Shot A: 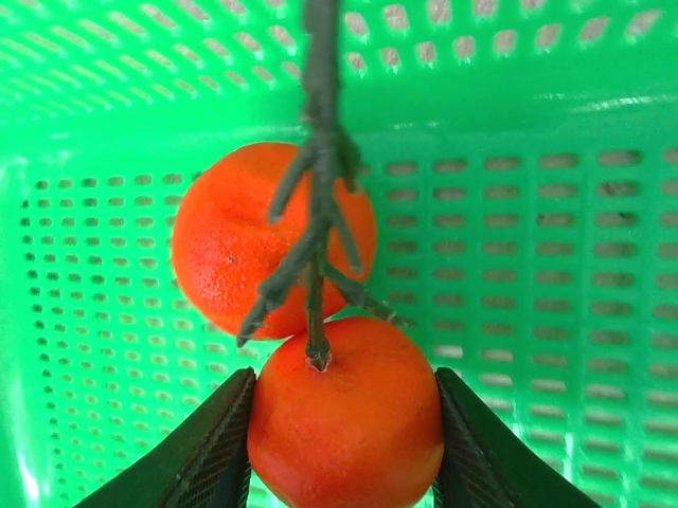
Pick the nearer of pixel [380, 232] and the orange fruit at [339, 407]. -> orange fruit at [339, 407]
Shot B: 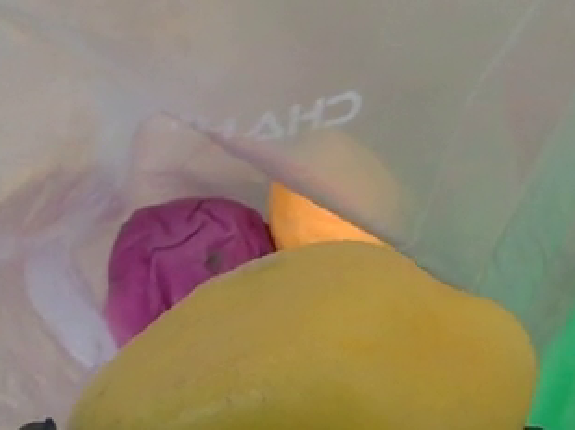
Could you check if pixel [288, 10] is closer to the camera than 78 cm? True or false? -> true
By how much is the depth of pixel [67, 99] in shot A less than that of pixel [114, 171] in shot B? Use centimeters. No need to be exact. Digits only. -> 28
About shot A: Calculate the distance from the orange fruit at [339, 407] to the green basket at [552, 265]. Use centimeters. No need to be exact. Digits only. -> 6
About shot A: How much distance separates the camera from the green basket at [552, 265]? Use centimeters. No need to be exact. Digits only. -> 9
